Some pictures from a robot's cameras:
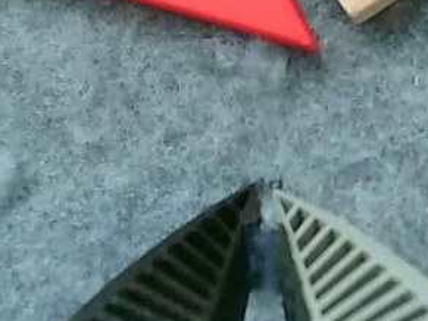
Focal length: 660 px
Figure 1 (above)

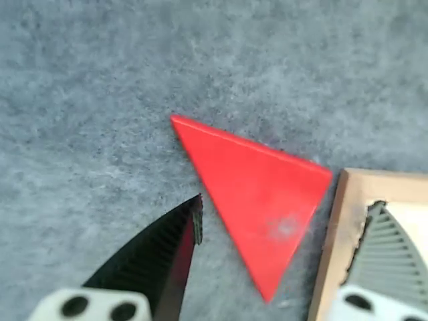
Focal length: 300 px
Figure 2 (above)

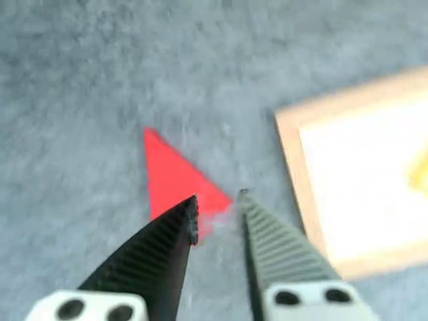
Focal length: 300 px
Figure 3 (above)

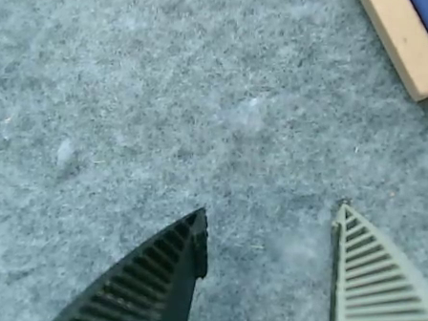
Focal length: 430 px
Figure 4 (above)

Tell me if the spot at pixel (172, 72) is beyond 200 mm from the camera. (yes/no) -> no
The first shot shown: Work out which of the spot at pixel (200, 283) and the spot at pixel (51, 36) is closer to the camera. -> spot at pixel (200, 283)
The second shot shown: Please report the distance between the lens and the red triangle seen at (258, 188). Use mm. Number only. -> 119
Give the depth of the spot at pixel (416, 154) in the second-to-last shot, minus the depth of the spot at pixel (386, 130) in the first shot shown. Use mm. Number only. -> 27
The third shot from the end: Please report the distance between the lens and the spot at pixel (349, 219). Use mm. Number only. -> 129
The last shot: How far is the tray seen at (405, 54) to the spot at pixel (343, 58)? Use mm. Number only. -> 18
